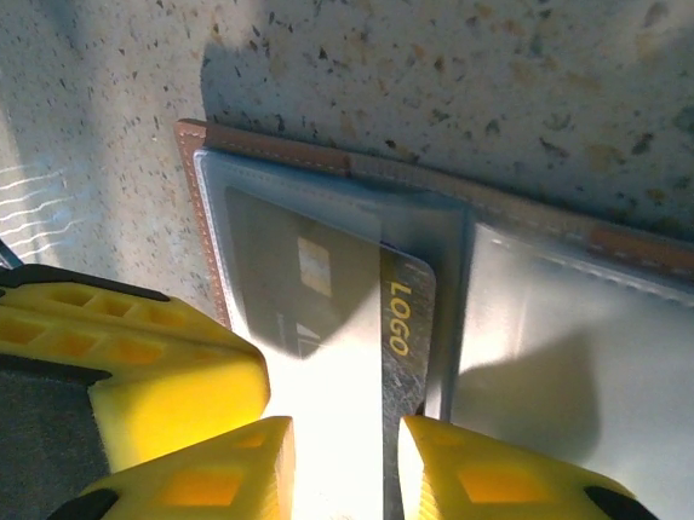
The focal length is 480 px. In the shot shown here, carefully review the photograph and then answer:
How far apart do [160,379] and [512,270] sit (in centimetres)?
6.8

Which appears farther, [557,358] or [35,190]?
[35,190]

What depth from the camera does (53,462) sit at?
8.5 cm

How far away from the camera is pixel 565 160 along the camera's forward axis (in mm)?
63

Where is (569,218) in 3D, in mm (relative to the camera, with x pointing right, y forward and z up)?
(30, 63, 6)

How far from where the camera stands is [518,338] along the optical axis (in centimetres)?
7.4

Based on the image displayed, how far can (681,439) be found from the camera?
6.3 centimetres

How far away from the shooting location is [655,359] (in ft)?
0.201

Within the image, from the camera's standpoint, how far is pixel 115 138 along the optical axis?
0.167 metres

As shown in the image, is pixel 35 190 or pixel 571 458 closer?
pixel 571 458

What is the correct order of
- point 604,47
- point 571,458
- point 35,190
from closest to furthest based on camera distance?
point 604,47 < point 571,458 < point 35,190

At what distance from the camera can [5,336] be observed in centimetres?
9.6

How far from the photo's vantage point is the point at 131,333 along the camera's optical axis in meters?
0.106

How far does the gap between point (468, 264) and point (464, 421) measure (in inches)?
1.32

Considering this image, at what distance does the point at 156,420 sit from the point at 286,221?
0.047 metres

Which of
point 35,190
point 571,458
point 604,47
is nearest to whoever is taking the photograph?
point 604,47

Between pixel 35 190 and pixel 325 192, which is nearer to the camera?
pixel 325 192

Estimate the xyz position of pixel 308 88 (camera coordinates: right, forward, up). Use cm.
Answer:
(-0.7, 9.1, 3.3)

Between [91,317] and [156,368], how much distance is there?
26 mm

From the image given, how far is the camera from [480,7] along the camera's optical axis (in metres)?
0.063

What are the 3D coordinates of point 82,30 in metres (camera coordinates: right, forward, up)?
(-0.084, 0.149, 0.073)

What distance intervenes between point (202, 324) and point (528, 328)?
8.0cm

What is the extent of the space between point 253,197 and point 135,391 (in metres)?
0.046
